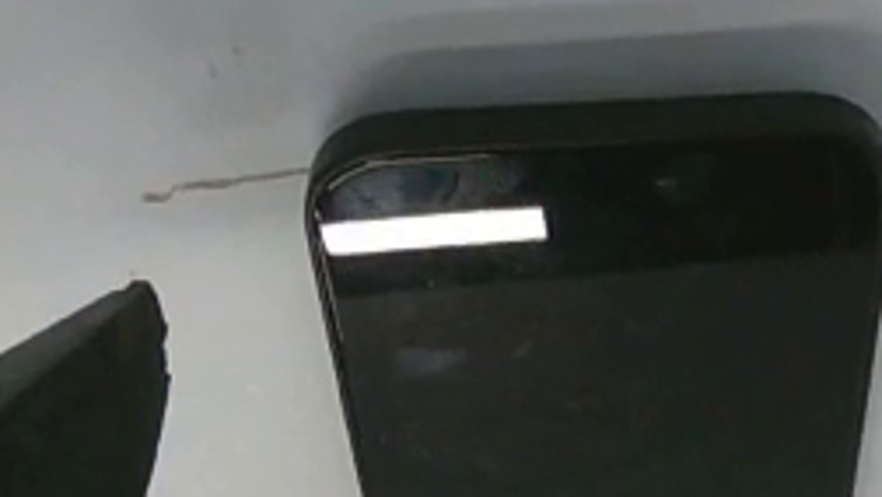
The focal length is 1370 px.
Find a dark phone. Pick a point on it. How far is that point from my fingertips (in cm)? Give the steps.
Where the fingertips would meet: at (558, 324), depth ≈ 14.9 cm
Dark phone: at (607, 309), depth ≈ 17.6 cm
Ahead = object depth − fingertip depth = 17.6 − 14.9 = 2.7 cm
Right of the fingertips ≈ 0.6 cm
Down from the fingertips ≈ 0.1 cm
Distance = √(ahead² + right² + down²) = √(2.7² + 0.6² + 0.1²) = 2.8 cm
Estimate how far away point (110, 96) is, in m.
0.162
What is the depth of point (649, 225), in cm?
16.7
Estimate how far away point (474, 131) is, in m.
0.160
